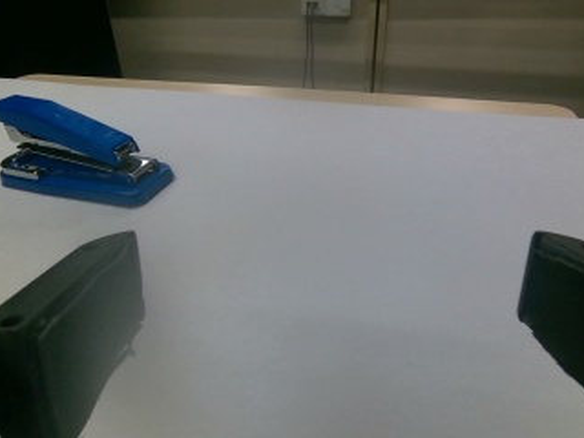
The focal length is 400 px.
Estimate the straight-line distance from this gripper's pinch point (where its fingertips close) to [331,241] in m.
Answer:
0.120

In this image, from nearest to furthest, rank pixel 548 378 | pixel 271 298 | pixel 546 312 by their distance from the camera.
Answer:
pixel 546 312
pixel 548 378
pixel 271 298

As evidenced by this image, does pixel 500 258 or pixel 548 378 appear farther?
pixel 500 258

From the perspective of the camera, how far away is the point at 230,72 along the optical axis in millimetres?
1542

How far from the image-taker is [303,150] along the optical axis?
0.328m

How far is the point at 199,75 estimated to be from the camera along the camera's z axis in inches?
62.13

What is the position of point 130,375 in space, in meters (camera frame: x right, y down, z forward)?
(-0.068, 0.066, 0.166)

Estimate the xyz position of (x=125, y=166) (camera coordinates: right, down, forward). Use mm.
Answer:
(-117, -36, 277)

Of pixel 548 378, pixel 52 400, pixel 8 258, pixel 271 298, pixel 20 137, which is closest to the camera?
pixel 52 400

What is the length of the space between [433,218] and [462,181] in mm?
52

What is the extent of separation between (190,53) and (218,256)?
4.970 ft

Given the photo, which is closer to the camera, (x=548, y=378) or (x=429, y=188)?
(x=548, y=378)

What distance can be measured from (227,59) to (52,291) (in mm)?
1596

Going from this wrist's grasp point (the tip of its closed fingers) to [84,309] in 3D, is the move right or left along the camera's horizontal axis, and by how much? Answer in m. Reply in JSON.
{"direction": "left", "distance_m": 0.045}

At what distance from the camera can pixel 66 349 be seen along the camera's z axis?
6.3cm

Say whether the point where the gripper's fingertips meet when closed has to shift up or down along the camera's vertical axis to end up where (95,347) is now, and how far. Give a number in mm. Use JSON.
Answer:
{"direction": "down", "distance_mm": 17}

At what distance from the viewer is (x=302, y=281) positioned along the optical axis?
0.675ft

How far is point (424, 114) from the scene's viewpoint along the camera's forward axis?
0.380 metres

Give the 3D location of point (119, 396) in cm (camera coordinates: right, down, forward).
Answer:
(-6.9, 7.1, 15.8)

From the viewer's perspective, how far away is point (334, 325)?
0.182 metres

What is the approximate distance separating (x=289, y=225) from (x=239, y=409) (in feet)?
0.386

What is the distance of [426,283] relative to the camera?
20.0cm

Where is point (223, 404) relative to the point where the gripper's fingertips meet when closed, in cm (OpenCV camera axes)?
(-3.6, 6.6, 4.2)

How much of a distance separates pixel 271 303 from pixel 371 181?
5.14 inches

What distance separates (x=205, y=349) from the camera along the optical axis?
175mm

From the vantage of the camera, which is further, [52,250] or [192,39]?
[192,39]

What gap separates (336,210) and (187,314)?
0.115m
